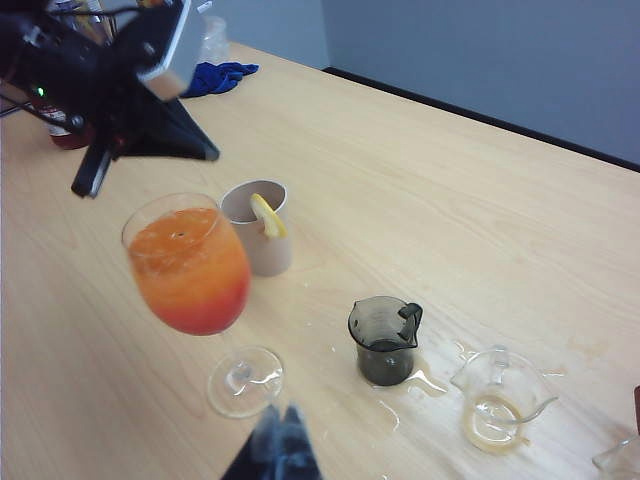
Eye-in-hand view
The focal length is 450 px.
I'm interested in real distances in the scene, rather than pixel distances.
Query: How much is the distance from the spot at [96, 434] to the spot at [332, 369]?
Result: 22.2 centimetres.
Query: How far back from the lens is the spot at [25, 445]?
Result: 41.5 centimetres.
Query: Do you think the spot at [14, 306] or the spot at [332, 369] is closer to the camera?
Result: The spot at [332, 369].
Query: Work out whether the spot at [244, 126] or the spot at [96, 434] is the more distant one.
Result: The spot at [244, 126].
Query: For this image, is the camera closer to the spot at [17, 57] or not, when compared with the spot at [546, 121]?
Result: Yes.
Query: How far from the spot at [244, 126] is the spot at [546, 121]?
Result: 142.4 centimetres.
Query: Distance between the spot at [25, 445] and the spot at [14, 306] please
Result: 20.1 centimetres.
